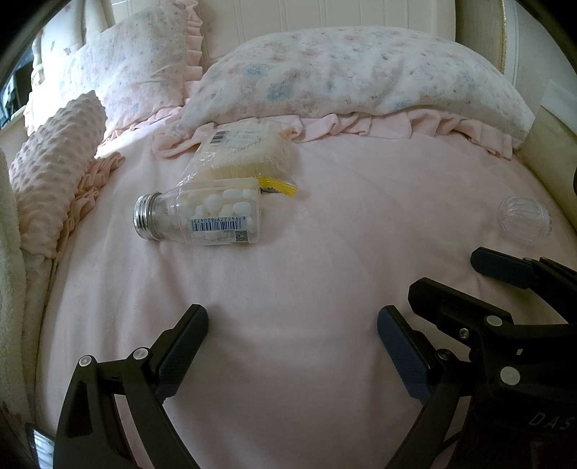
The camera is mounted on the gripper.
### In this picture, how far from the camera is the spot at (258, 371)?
85 mm.

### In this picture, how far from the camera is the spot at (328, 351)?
89 mm.

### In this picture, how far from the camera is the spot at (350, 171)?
169 mm.

